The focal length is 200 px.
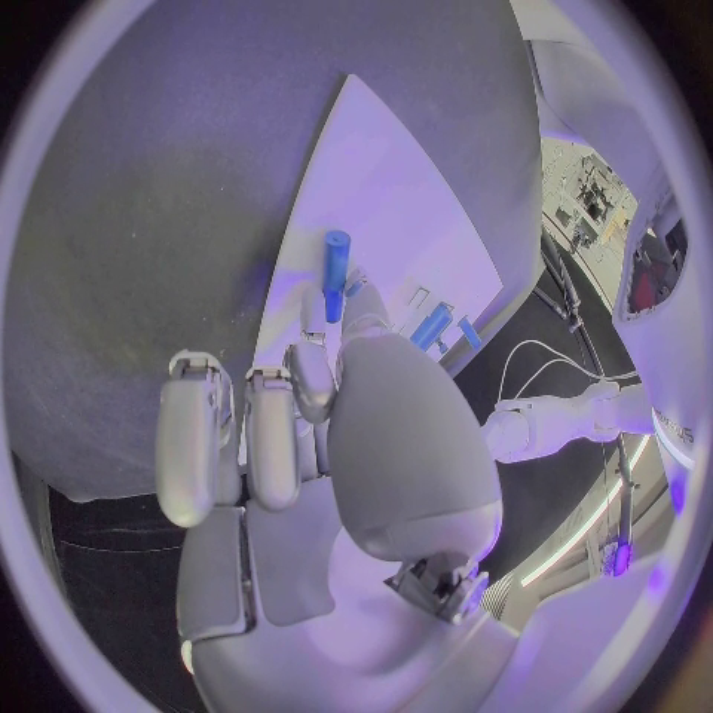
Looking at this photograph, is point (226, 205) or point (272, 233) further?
point (272, 233)

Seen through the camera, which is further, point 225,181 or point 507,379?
point 507,379

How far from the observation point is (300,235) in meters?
0.099

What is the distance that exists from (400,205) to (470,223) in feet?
0.297

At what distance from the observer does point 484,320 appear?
15.59 inches

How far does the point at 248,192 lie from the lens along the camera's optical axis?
7.4cm

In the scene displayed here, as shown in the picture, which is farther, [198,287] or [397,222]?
[397,222]

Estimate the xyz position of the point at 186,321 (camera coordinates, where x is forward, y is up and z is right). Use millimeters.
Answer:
(99, 17, -102)

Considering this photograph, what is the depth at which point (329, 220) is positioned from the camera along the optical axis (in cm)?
10.0

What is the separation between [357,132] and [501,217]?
7.70 inches

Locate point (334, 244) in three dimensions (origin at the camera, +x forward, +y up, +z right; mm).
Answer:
(100, 47, -8)

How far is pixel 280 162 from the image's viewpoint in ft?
0.235

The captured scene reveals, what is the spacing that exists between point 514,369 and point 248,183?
883mm

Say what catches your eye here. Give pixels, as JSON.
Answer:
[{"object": "short blue peg", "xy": [336, 271]}]

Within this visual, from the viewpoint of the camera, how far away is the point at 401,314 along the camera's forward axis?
7.07 inches

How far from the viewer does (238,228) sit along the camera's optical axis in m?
0.083

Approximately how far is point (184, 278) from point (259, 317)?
0.054 metres

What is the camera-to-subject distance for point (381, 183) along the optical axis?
0.316 ft
